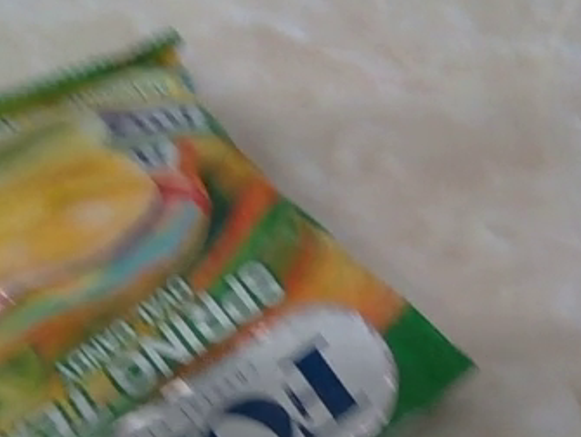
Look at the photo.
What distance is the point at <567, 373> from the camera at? The distance between the lens and the point at <567, 373> is 0.19 m.
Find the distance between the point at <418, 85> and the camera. The picture puts the point at <418, 85> at a depth of 0.27 m.
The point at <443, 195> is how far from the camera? The scene depth at the point at <443, 195> is 0.23 m.
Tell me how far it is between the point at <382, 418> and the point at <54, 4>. The straight-line distance between the point at <382, 418> and the point at <54, 4> is 0.20 m.
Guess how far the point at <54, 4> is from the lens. The point at <54, 4> sits 0.27 m from the camera.
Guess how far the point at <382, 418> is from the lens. Looking through the camera, the point at <382, 418> is about 0.16 m away.
